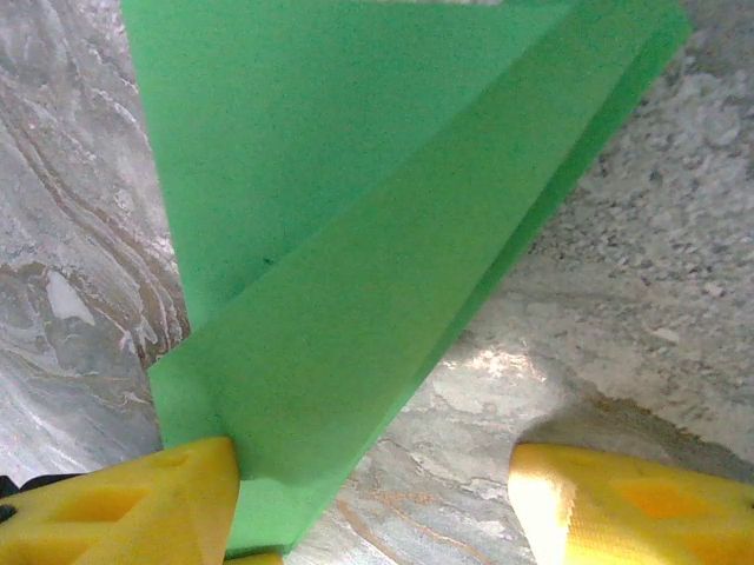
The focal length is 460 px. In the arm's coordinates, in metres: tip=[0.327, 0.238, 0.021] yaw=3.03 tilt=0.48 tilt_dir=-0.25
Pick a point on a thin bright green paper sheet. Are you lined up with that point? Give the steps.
Thin bright green paper sheet: pixel (362, 158)
Spot straight below the gripper: (403, 429)
Error right in the image ≈ -0.005 m
Error up in the image ≈ 0.058 m
Image right, in the arm's axes = (cos(yaw), sin(yaw)) = (cos(3.03), sin(3.03)) = (-0.994, 0.111)
Image up, in the arm's axes = (-sin(yaw), cos(yaw)) = (-0.111, -0.994)
Move = error right × image right + error up × image up = -0.005 × (-0.994, 0.111) + 0.058 × (-0.111, -0.994) = (-0.001, -0.058) m
Target = tip + move = (0.327, 0.238) + (-0.001, -0.058) = (0.326, 0.180) m
Length of the move = √((-0.001)² + (-0.058)²) = 0.058 m
Lined up (within 0.02 m)? 0.058 ≥ 0.02, so no
